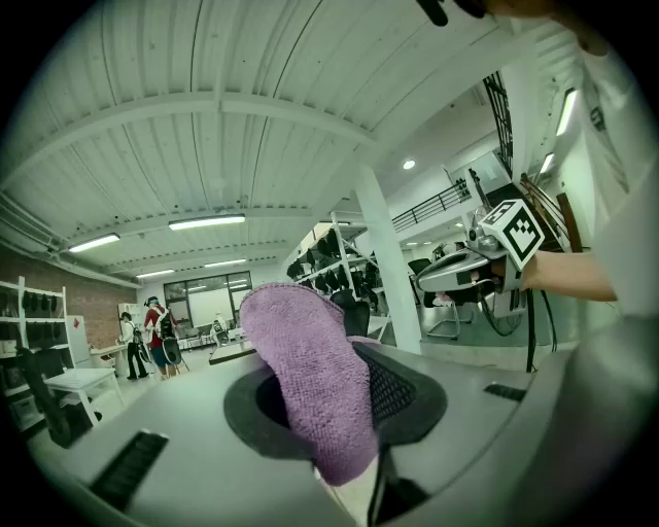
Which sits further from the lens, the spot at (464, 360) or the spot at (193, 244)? spot at (193, 244)
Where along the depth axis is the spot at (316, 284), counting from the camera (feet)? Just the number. 6.9
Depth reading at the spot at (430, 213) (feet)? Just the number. 20.8
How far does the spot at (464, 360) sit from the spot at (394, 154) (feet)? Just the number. 21.1
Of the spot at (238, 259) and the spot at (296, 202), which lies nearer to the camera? spot at (296, 202)
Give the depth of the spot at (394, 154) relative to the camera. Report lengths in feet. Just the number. 16.1
